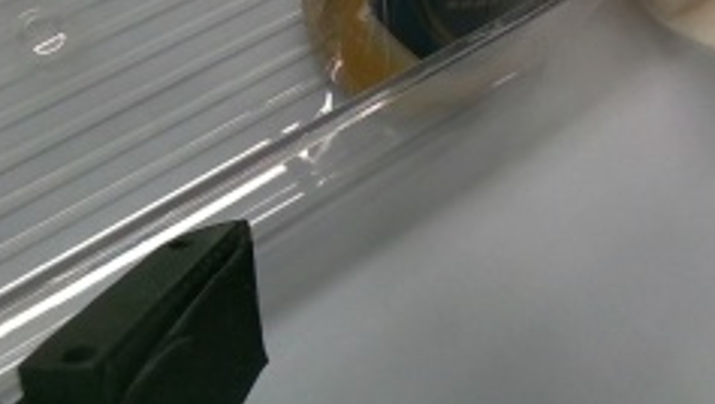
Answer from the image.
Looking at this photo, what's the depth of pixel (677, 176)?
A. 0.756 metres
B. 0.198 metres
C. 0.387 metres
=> B. 0.198 metres
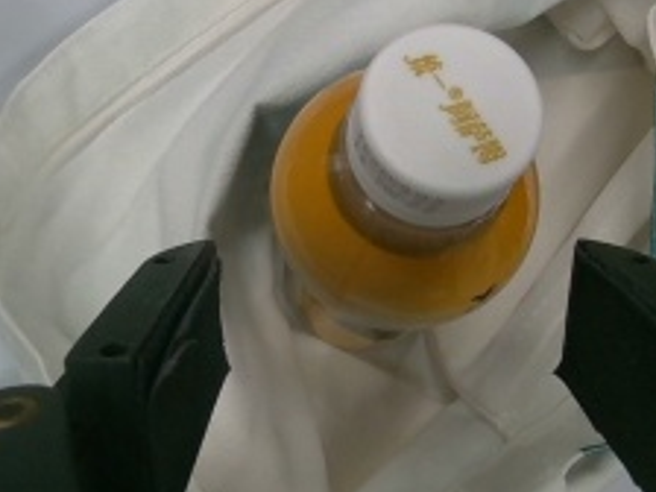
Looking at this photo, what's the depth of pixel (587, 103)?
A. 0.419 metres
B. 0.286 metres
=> B. 0.286 metres
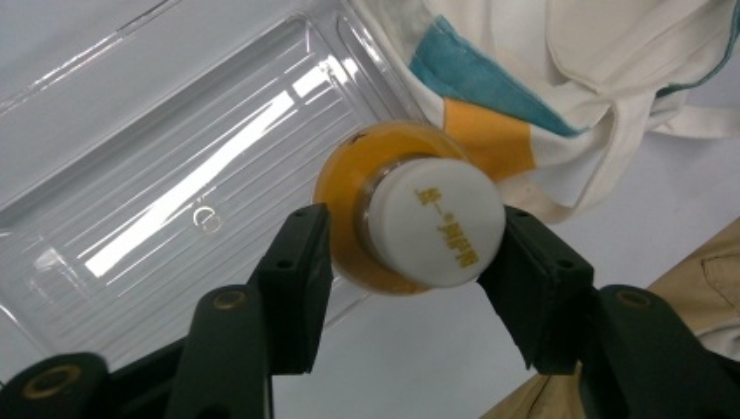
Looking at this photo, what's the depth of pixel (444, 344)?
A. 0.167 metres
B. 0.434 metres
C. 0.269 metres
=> C. 0.269 metres
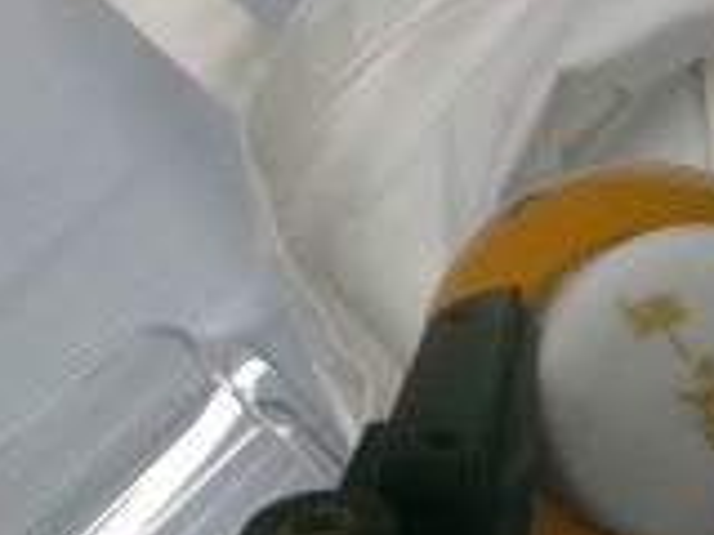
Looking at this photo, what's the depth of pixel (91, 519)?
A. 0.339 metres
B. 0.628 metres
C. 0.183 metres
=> A. 0.339 metres
